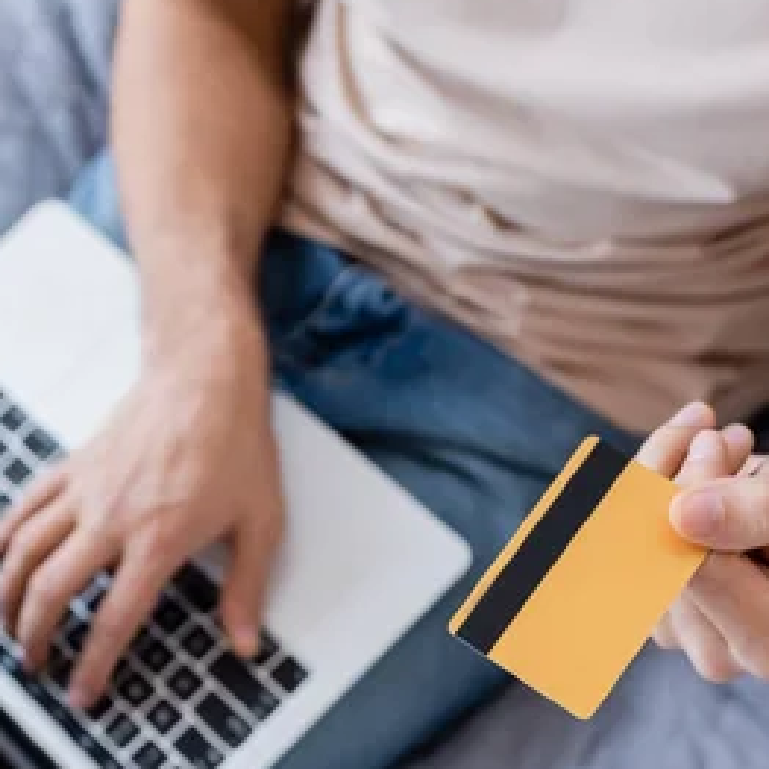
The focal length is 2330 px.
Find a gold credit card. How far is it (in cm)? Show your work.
Location: (582, 579)
Edges: (520, 679), (650, 471)
Size in the image = sqrt((650 - 520)^2 + (679 - 471)^2) = 245 px
True size: about 8.0 cm
Distance from the camera = focal length * true size / size in the image = 2330 * 8.0 / 245 = 76.1 cm
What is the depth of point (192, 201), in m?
1.035
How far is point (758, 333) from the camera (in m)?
0.993
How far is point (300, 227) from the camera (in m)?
1.076
